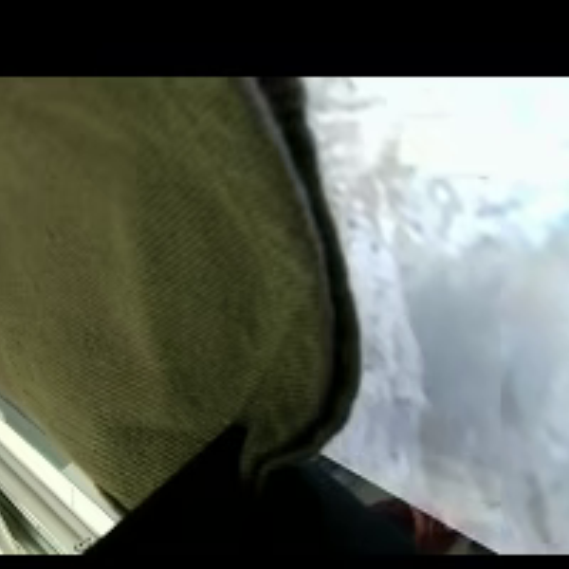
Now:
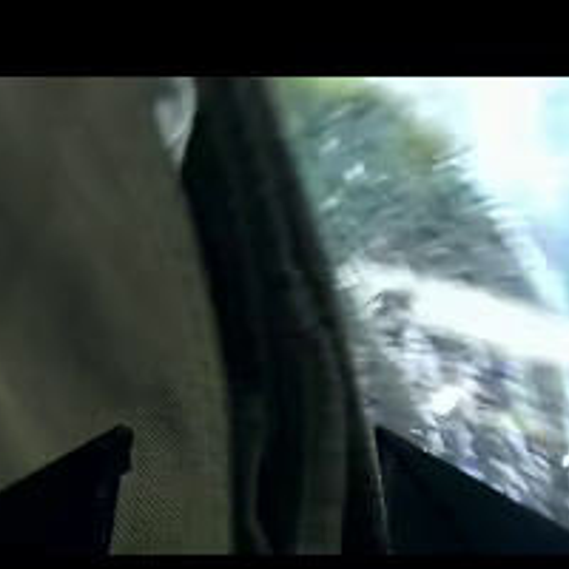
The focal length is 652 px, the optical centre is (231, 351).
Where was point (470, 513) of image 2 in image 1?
on the gripper
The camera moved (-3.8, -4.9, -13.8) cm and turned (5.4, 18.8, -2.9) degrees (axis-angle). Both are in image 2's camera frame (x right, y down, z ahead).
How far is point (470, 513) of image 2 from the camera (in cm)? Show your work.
Same point in image 1: it moves with the camera, so can't triangulate
Estimated depth ≈ 11.5 cm
